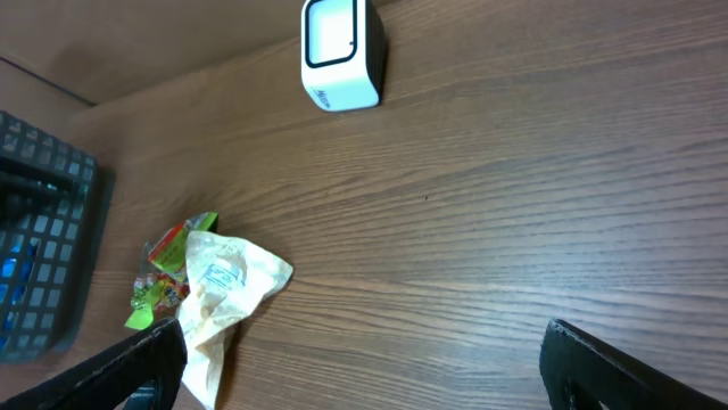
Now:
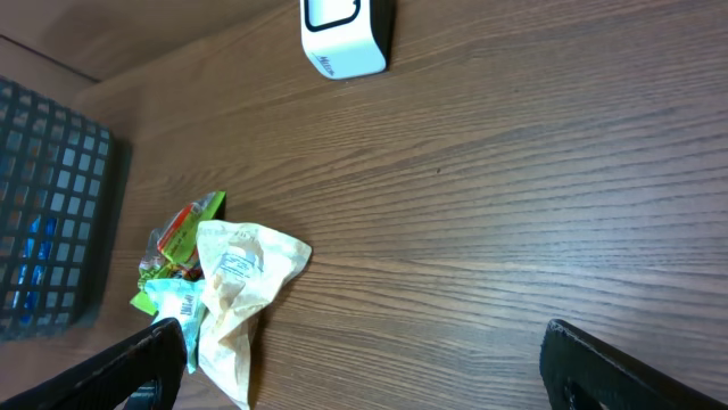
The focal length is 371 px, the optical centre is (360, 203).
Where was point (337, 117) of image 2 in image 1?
[331, 147]
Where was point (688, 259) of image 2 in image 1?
[649, 279]
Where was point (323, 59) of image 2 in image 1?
[321, 93]
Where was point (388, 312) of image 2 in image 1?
[377, 331]
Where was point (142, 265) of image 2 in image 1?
[137, 283]
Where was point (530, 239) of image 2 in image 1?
[510, 262]
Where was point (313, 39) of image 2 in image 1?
[312, 74]
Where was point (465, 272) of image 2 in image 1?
[451, 293]
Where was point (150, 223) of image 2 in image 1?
[141, 244]
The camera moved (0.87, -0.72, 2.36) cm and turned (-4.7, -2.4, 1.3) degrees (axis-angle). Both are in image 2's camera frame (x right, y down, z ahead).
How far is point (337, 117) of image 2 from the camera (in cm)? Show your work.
Same point in image 1: (331, 147)
Lens distortion: small
With the camera's turn undone = (331, 147) rotated by (4.7, 2.4, -1.3) degrees = (345, 116)
Parallax in x = 345 - 337 = 8 px, too small to triangulate
Depth ≈ 44.2 cm
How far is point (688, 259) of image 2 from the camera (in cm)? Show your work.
Same point in image 1: (649, 279)
Lens distortion: small
With the camera's turn undone = (649, 279) rotated by (4.7, 2.4, -1.3) degrees = (672, 243)
Parallax in x = 672 - 688 = -16 px
Pixels from centre = 672 - 360 = 312 px
Depth = (focal length * move right - pixels from centre * move ahead) / parallax = (371 * 0.87 - 312 * 2.36) / (-16) = (322.77 - 736.32) / (-16) = -413.55 / (-16) = 25.8 cm
